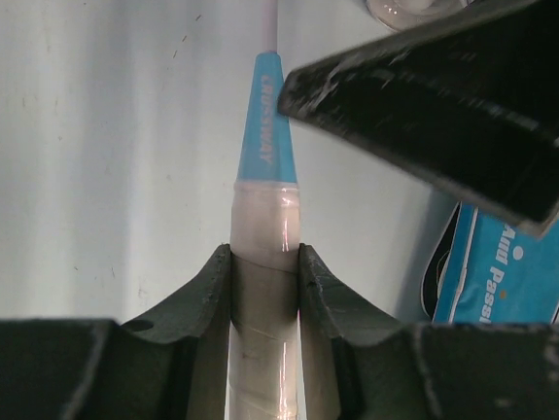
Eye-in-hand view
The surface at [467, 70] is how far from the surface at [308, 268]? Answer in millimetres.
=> 70 millimetres
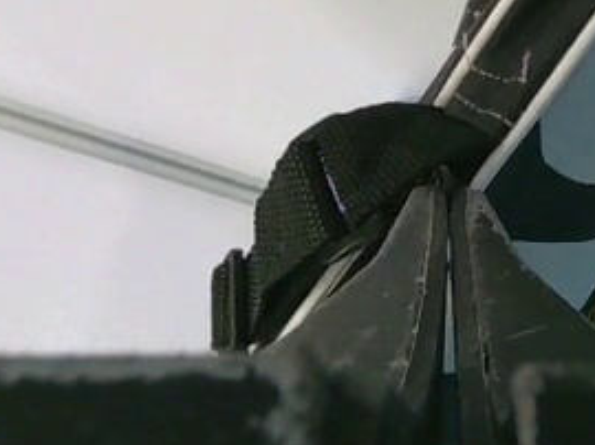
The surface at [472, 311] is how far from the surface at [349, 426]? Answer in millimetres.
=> 51 millimetres
